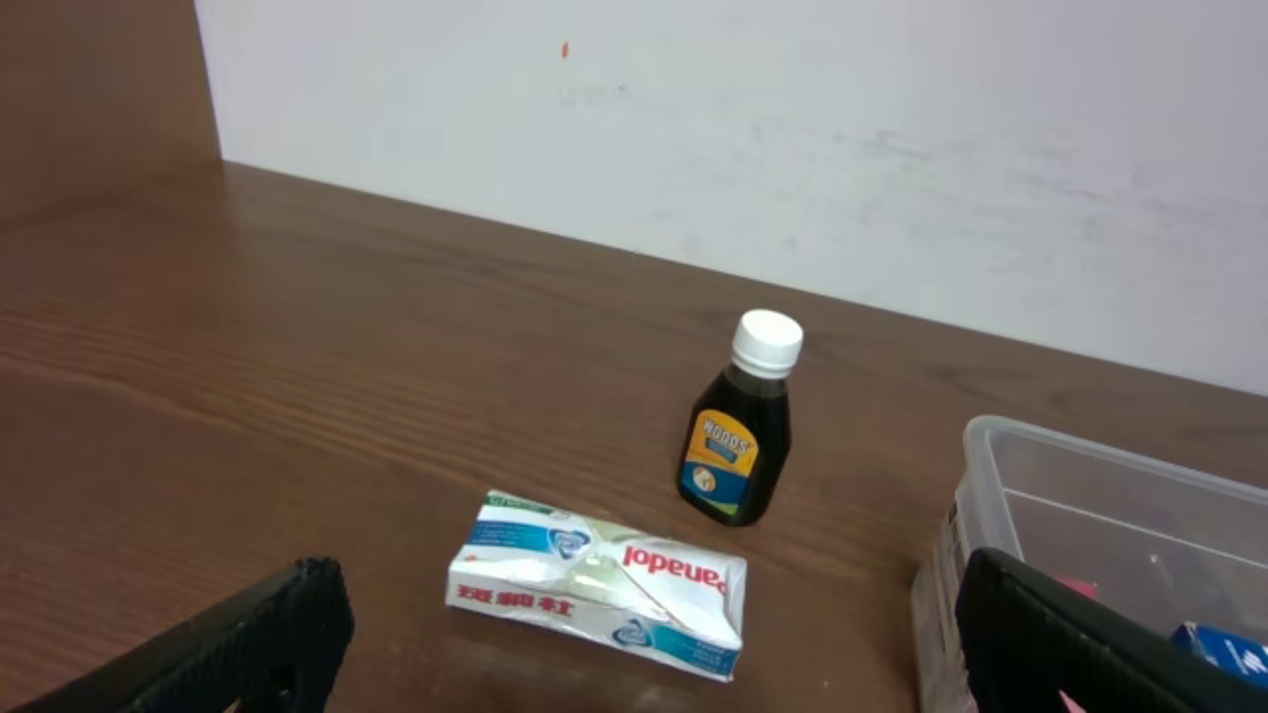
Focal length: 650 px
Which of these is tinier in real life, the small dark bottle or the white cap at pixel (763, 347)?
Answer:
The white cap
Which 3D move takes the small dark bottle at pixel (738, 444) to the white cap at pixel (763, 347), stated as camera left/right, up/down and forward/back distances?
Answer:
Right: 0 in, up: 2 in, back: 1 in
